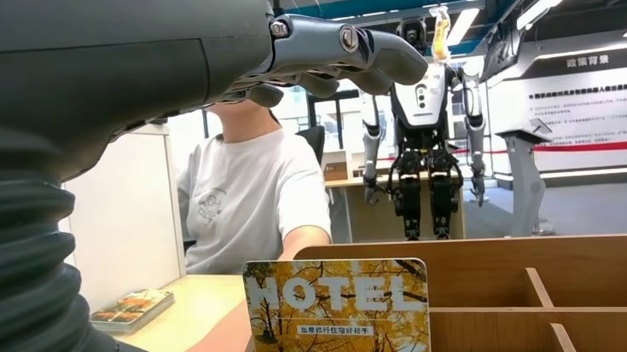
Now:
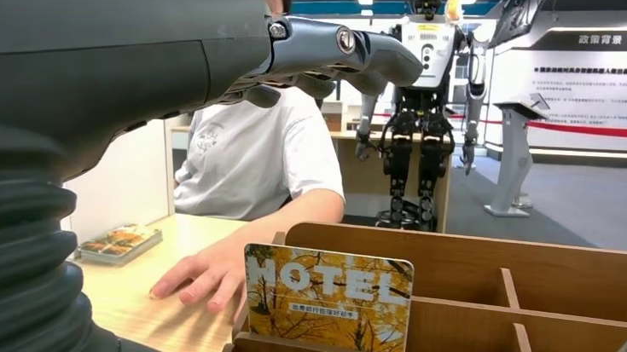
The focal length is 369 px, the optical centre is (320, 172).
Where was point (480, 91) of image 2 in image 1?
[479, 122]
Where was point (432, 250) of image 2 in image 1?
[448, 257]
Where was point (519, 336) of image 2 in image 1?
[560, 336]
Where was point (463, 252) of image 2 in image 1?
[482, 257]
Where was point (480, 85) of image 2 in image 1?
[478, 116]
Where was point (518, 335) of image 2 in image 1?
[558, 335]
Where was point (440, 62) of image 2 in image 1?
[435, 99]
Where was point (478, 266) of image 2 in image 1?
[500, 270]
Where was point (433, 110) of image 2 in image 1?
[436, 146]
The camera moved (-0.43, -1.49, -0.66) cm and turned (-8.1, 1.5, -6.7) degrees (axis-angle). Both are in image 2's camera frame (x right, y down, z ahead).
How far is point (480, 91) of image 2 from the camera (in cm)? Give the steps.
In image 1: (479, 122)
Lens distortion: small
Corrected for the turn = (479, 122) rotated by (8.1, -1.5, 6.7) degrees = (479, 87)
Disparity in y = 87 - 91 = -4 px, too small to triangulate
Depth ≈ 209.2 cm
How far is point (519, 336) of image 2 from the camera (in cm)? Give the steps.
In image 1: (560, 336)
Lens distortion: small
Corrected for the turn = (560, 336) rotated by (8.1, -1.5, 6.7) degrees = (518, 299)
Disparity in y = 299 - 336 = -37 px
Pixels from centre = 299 - 172 = 127 px
Depth = (focal length × move down - pixels from centre × move ahead) / disparity = (369 × (-1.49) - 127 × (-0.66)) / (-37) = (-549.81 - (-83.82)) / (-37) = -465.99 / (-37) = 12.6 cm
